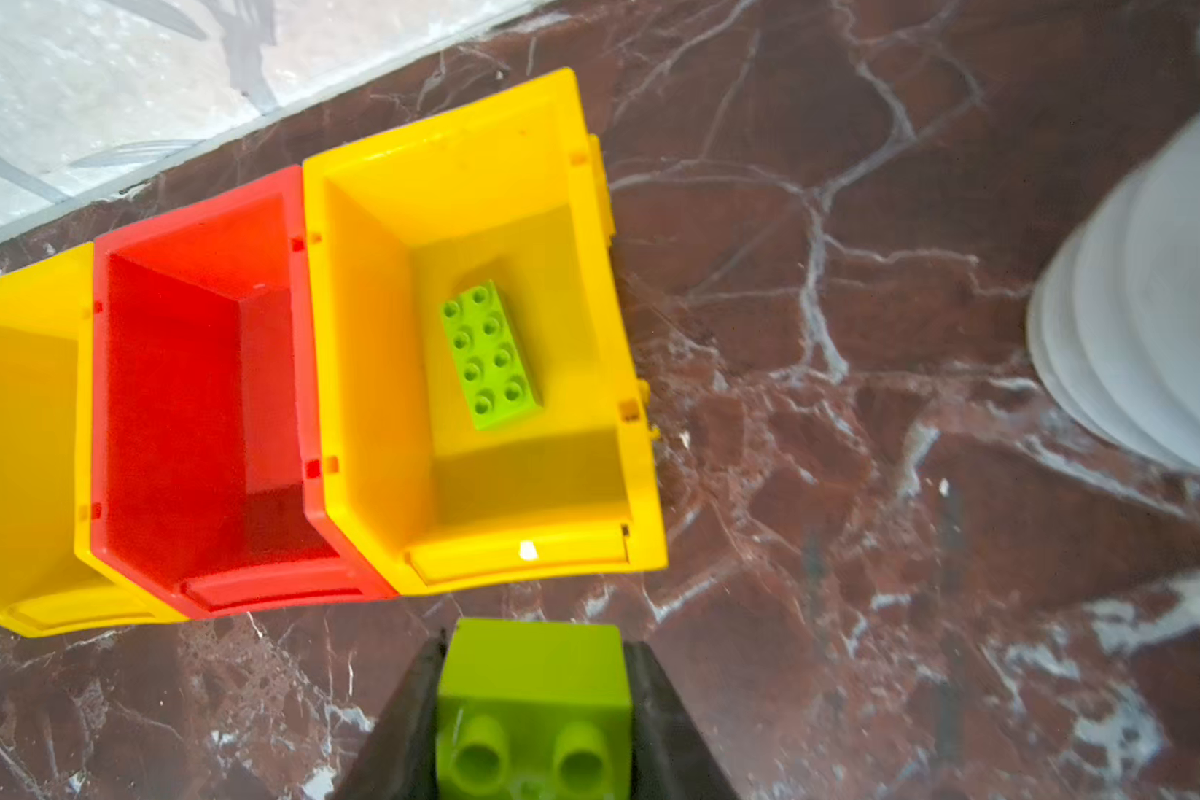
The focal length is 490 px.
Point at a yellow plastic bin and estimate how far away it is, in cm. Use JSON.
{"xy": [464, 200], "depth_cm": 24.0}
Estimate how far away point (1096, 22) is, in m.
0.210
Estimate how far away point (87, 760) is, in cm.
29.9
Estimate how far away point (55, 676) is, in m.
0.314
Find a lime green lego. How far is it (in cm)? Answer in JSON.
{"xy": [532, 686], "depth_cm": 7.7}
